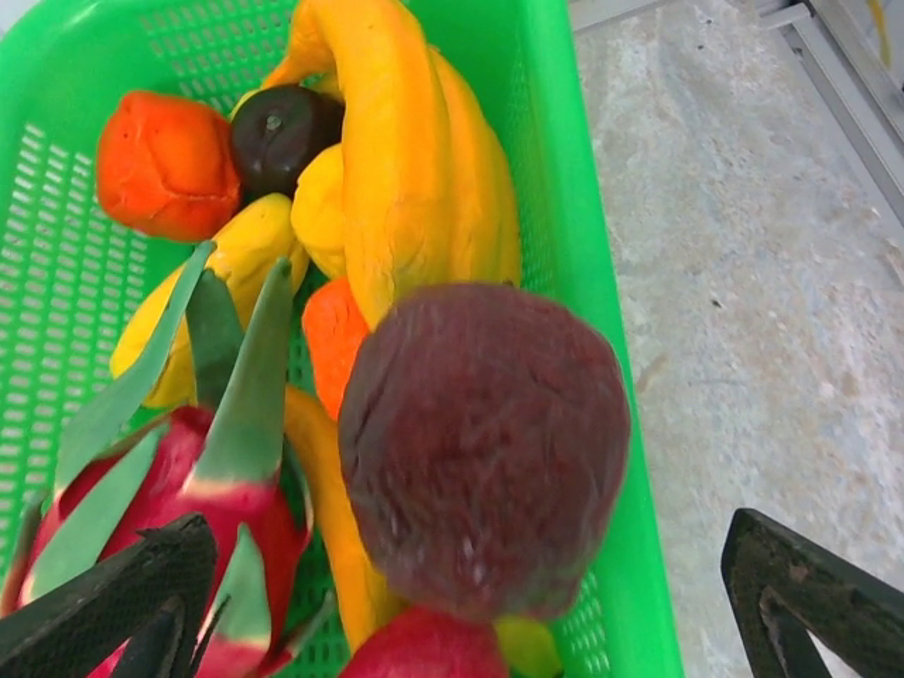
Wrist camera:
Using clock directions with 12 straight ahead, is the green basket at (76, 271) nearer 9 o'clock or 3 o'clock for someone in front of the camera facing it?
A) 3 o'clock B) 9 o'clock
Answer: A
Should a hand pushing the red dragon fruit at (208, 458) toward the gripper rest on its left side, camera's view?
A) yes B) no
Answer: A
